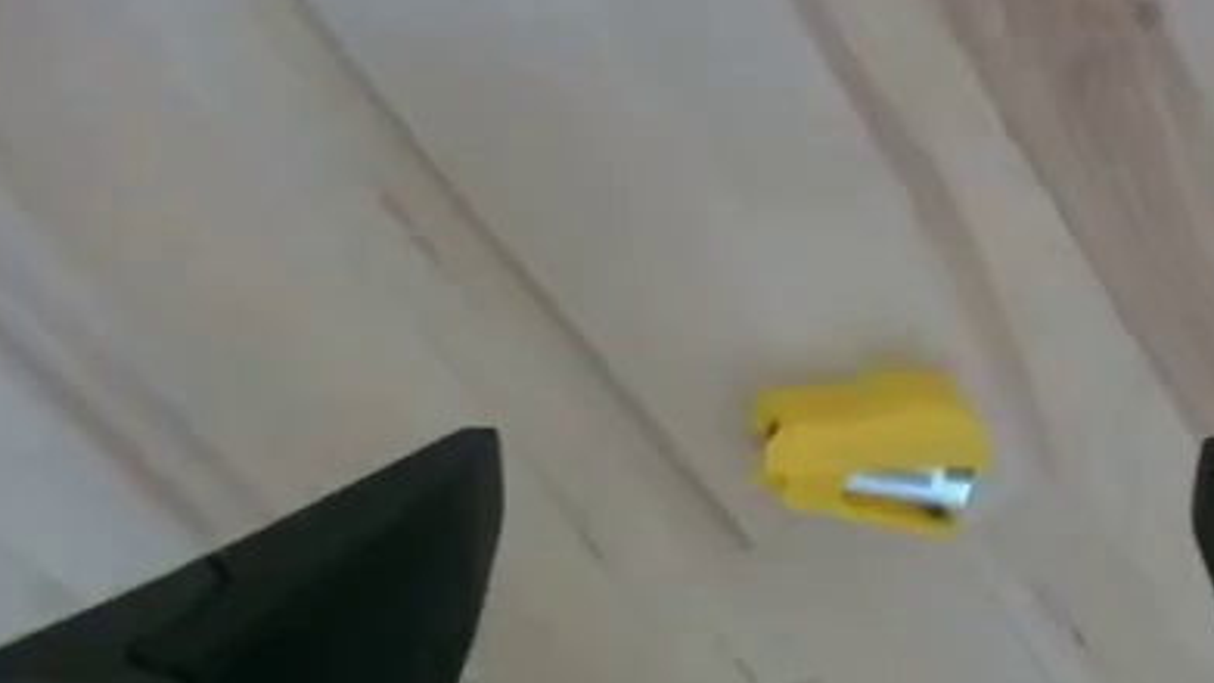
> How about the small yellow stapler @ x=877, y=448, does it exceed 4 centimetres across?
No.
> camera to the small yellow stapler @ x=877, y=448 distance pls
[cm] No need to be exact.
16 centimetres.
